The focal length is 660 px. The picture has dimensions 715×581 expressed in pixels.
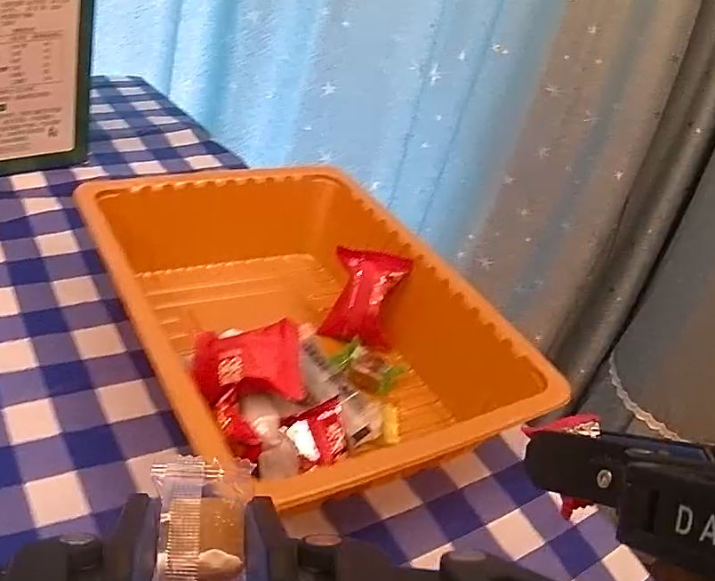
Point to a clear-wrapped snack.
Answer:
(199, 541)

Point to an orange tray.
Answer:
[123, 229]

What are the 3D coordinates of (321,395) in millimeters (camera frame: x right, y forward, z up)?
(-19, 358, -57)

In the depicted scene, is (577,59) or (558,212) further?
(558,212)

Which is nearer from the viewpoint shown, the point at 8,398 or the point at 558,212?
the point at 8,398

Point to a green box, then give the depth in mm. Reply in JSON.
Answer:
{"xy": [16, 53], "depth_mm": 458}

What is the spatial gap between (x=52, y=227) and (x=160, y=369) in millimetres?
233

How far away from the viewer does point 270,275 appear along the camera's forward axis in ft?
1.607

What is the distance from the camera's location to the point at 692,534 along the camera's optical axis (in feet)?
0.387

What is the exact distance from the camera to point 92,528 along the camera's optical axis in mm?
279

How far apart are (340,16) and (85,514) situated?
30.55 inches

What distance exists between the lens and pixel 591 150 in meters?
1.146

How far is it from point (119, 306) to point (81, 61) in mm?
235

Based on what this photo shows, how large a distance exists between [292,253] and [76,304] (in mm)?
175

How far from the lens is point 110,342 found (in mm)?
386

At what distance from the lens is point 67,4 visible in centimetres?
46.4

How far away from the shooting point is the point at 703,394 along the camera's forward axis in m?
1.110

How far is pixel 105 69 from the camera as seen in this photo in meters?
0.783

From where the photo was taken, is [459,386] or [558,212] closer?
[459,386]

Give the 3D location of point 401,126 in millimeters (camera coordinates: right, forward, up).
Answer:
(73, 987, 246)
